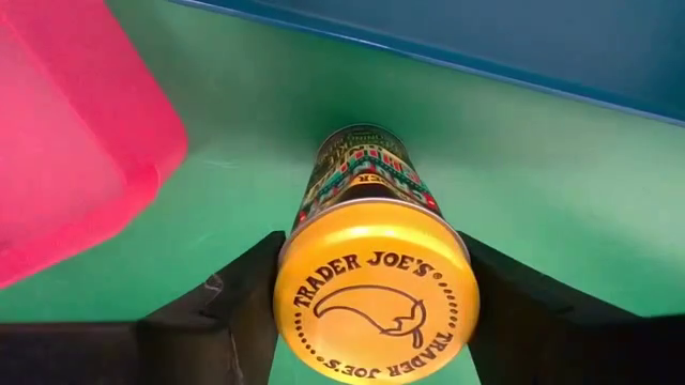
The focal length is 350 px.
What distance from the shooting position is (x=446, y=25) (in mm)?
156

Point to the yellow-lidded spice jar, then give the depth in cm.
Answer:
(374,280), 7.6 cm

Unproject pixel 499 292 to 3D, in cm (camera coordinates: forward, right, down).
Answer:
(7.7, 3.6, 2.3)

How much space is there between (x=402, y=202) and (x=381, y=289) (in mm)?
20

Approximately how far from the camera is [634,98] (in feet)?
0.536

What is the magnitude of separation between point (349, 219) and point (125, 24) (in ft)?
0.525

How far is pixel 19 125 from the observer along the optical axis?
0.598 ft

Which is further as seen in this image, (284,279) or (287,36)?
(287,36)

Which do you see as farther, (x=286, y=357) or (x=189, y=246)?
(x=286, y=357)

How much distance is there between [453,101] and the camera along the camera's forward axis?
17.1 centimetres

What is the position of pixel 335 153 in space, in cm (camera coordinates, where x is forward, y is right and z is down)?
(14.1, -0.2, -1.5)

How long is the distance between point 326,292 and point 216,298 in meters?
0.024

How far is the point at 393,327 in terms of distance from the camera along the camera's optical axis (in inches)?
3.18

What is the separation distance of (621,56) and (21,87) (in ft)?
0.953

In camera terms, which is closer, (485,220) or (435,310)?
(435,310)

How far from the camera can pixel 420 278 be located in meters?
0.075

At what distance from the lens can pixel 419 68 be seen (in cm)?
16.6

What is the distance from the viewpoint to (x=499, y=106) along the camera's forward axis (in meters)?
0.171
